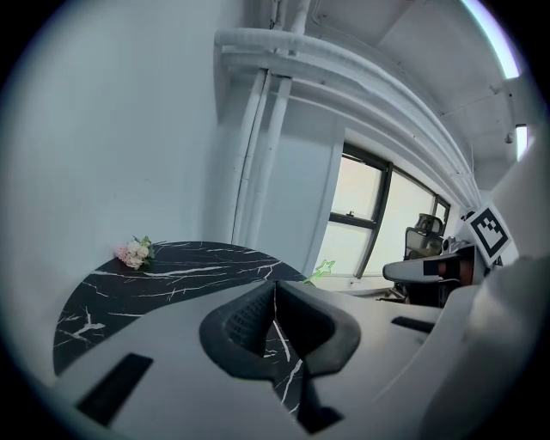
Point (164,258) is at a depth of 43 cm.
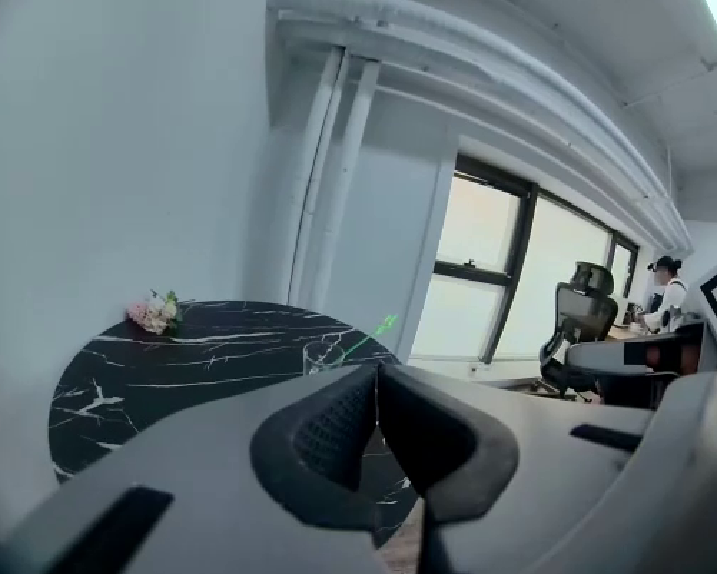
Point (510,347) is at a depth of 199 cm.
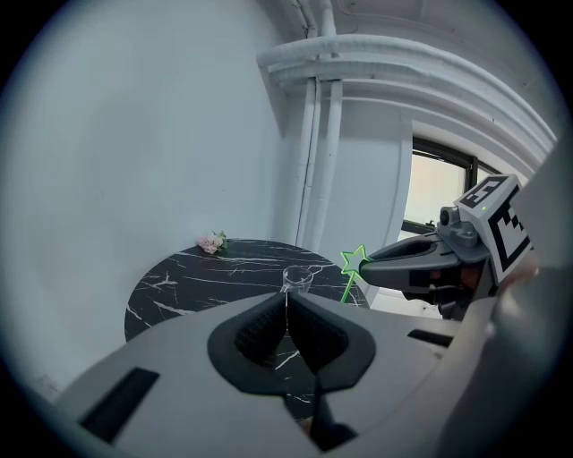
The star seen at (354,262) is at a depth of 115 cm.
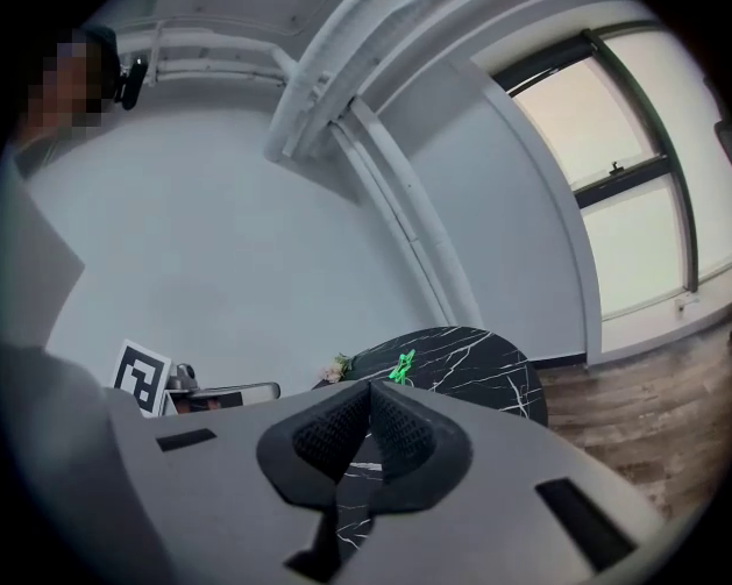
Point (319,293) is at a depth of 91 cm.
